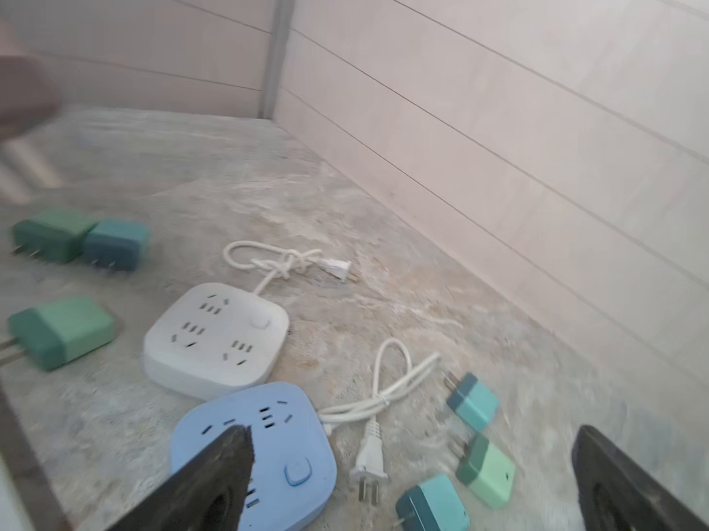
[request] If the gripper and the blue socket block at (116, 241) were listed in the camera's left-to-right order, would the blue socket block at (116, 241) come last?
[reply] no
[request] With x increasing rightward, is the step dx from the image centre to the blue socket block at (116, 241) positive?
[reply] no
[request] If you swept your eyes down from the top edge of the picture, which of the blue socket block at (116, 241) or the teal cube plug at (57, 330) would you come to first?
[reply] the blue socket block
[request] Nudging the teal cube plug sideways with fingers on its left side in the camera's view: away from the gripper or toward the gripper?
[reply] toward the gripper
